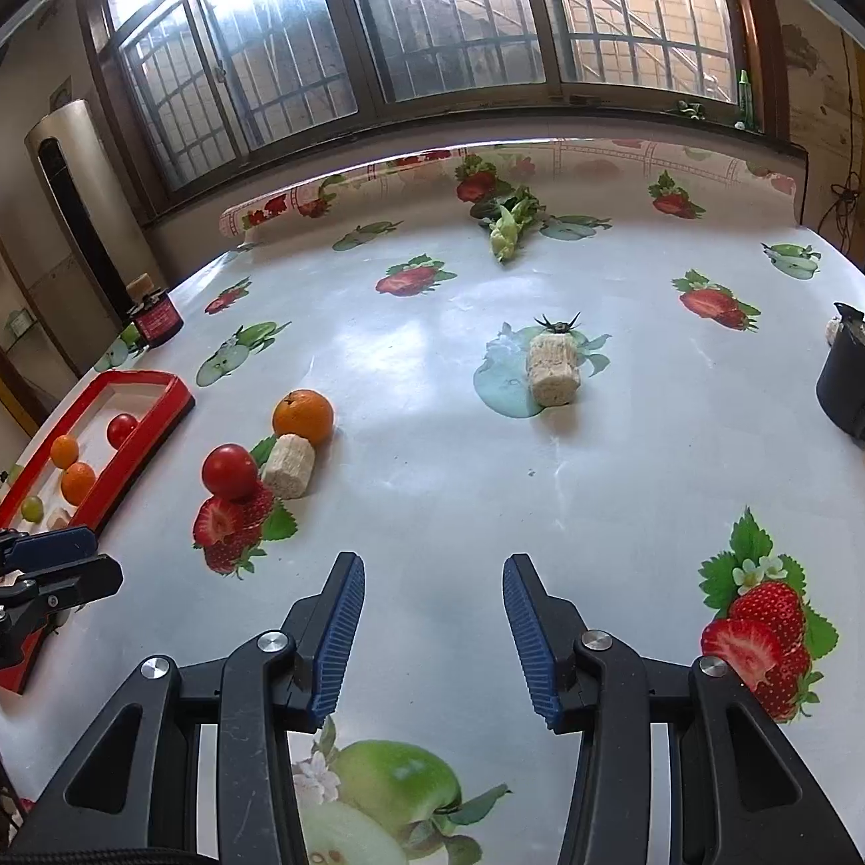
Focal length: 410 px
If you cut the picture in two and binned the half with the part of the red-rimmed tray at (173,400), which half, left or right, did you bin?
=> left
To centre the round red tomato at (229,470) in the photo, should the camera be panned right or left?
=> left
